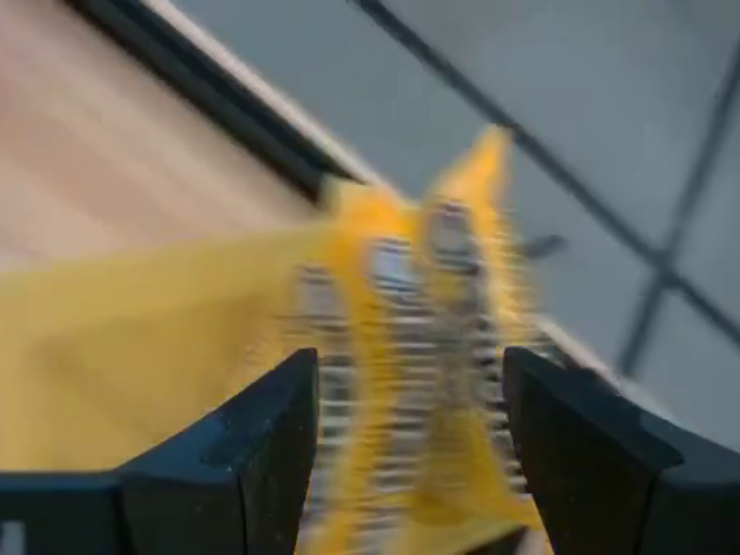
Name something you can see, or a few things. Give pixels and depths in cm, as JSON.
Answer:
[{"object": "yellow packet", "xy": [412, 333], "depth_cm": 15.5}]

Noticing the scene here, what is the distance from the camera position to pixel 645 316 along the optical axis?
1652 mm

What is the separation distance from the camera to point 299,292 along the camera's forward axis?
16.4cm

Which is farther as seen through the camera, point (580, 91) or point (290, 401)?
point (580, 91)

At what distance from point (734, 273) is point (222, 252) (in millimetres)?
2168

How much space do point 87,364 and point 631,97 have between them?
6.824 ft

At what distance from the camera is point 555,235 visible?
158.8 cm

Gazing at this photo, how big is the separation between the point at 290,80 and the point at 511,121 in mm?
736

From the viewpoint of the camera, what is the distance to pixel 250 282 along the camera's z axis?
0.244 m

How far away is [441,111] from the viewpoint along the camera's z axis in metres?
1.412

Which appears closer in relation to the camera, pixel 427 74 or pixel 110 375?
pixel 110 375

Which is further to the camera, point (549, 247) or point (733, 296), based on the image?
point (733, 296)

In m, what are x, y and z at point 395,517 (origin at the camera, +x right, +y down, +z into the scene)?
(0.008, 0.073, 0.152)

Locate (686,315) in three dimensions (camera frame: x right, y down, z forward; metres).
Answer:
(1.114, 0.133, 1.751)

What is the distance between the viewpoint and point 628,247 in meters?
1.700

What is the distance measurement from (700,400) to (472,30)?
4.727 ft

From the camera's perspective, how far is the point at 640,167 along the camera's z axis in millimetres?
1773

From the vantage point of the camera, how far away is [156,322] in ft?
0.734
